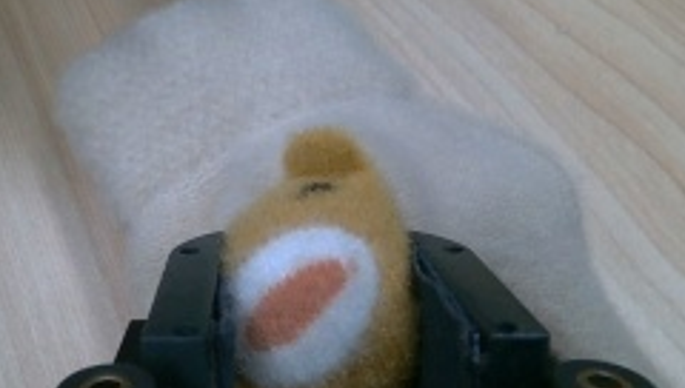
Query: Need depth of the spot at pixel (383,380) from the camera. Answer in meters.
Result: 0.080 meters
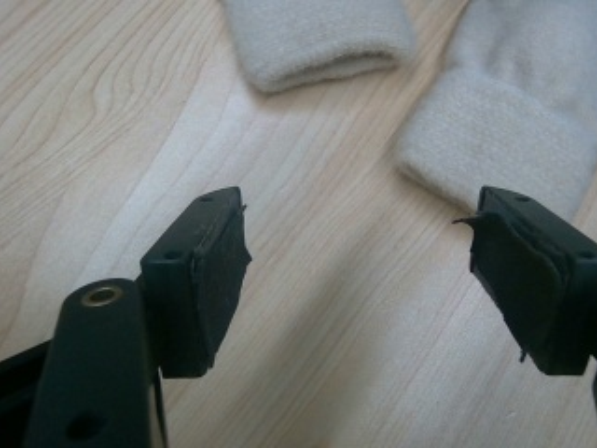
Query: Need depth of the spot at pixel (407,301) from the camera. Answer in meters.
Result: 0.153 meters
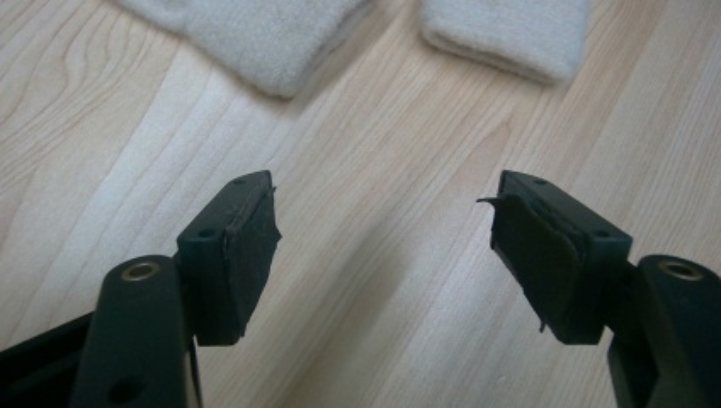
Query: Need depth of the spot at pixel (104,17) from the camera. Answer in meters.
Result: 0.152 meters
